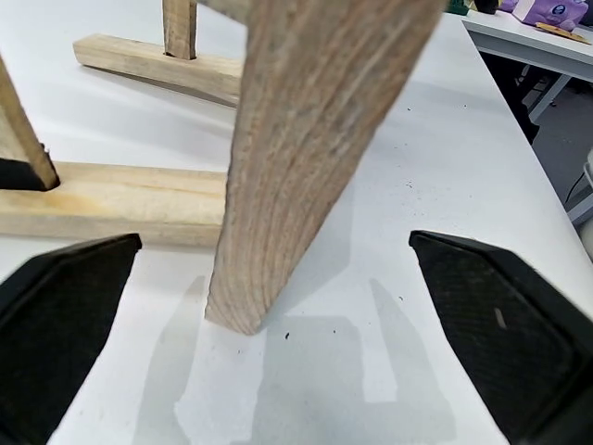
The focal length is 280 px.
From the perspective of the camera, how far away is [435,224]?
0.619 feet

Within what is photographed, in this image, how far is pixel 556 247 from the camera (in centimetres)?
19.1

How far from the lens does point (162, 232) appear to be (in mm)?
138

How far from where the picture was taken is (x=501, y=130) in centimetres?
29.4

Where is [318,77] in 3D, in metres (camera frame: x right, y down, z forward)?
(0.004, -0.031, 0.055)

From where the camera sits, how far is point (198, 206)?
140 millimetres

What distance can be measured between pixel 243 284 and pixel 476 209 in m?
0.19

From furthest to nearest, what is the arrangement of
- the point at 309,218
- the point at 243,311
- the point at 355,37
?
the point at 243,311 > the point at 309,218 > the point at 355,37

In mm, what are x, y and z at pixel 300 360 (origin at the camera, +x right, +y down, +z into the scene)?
(2, 55, 122)

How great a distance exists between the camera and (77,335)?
0.07 metres

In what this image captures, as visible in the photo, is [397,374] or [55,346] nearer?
[55,346]

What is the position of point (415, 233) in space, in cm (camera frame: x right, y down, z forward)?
(4.0, 0.0, 9.4)

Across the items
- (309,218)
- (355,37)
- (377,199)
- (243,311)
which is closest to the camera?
(355,37)

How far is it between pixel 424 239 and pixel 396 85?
51 millimetres

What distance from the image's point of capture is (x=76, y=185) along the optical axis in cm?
13.7

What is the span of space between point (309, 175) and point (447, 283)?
5.0 cm

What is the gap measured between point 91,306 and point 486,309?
100mm

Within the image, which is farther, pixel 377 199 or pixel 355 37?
pixel 377 199

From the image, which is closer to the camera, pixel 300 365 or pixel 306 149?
pixel 306 149

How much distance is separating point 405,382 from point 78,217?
0.16 metres

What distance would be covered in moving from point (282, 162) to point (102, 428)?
0.366ft

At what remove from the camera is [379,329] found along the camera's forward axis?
136 millimetres

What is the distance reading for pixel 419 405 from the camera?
117 mm
